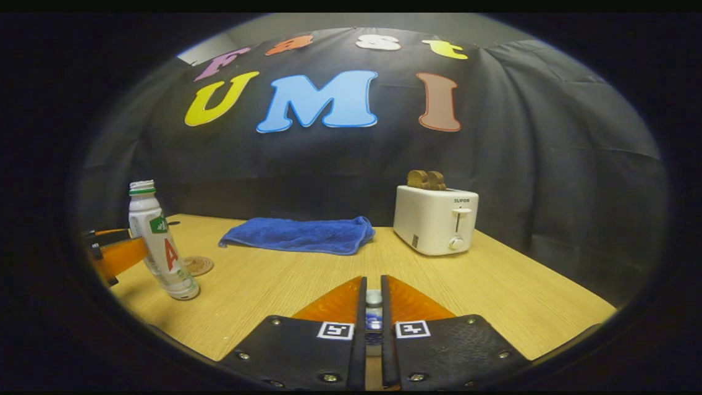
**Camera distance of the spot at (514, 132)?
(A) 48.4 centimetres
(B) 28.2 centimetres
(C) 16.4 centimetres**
(A)

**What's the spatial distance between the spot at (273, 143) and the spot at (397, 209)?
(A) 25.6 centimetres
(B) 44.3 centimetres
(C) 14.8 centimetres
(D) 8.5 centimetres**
(B)

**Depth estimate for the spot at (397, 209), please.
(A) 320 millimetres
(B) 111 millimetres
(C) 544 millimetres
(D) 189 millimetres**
(C)

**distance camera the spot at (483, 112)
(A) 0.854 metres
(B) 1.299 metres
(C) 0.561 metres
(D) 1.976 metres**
(C)

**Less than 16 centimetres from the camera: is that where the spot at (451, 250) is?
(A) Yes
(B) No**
(B)

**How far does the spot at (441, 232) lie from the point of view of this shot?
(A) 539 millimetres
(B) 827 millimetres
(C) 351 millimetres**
(C)

